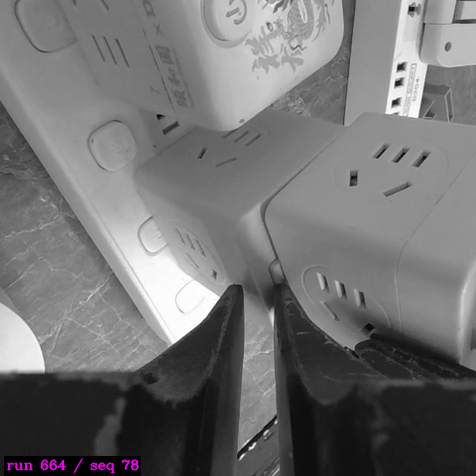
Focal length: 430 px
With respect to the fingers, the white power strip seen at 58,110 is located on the left.
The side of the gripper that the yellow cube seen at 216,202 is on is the left.
